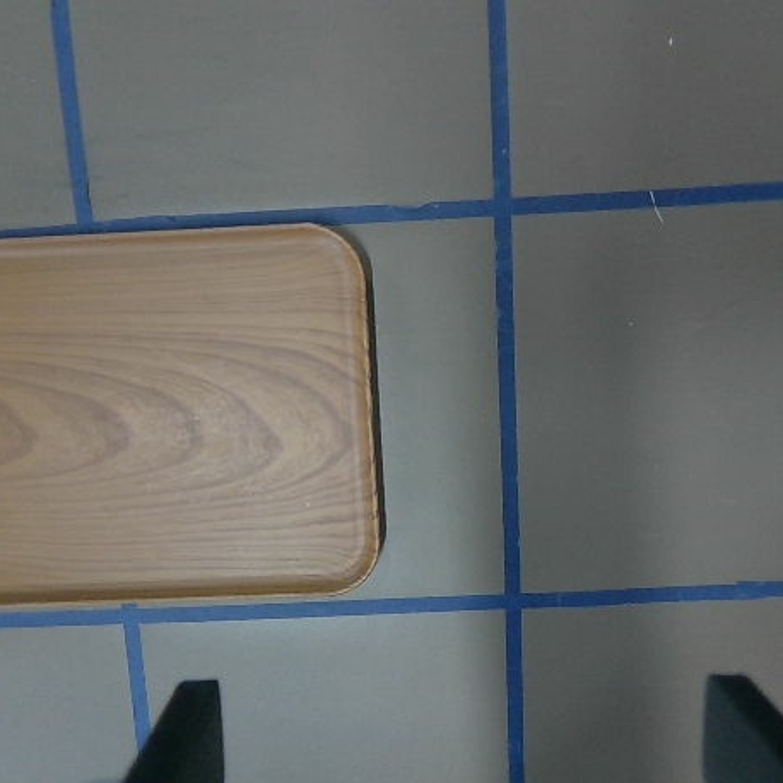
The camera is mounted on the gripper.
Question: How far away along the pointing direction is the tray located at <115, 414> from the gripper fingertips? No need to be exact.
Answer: Looks like 33 cm.

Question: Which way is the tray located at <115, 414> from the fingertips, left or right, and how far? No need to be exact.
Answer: Around 19 cm to the left.

